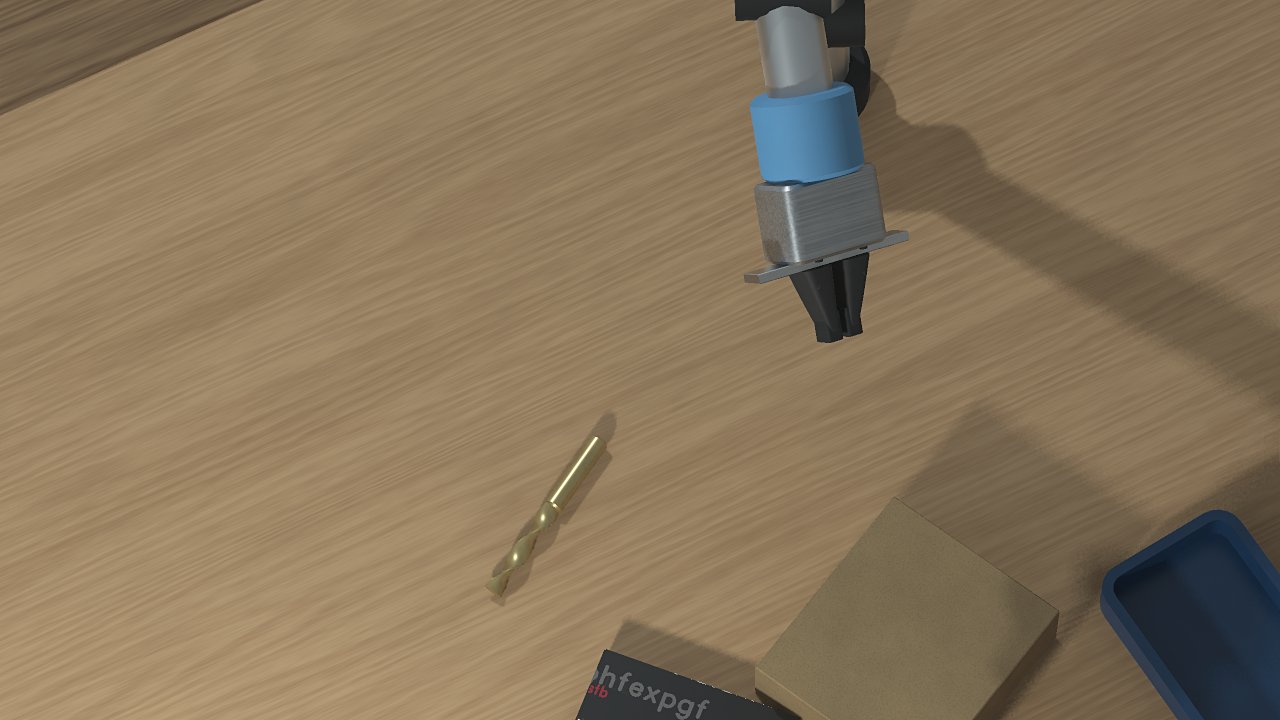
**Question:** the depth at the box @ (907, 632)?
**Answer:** 10.1 ft

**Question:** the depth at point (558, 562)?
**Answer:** 10.4 ft

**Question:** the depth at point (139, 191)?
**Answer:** 10.8 ft

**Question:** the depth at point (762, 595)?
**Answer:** 10.4 ft

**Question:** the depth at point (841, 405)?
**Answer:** 10.5 ft

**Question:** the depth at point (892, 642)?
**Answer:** 10.1 ft

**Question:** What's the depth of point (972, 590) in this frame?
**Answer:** 10.2 ft

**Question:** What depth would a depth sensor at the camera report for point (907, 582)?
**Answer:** 10.2 ft

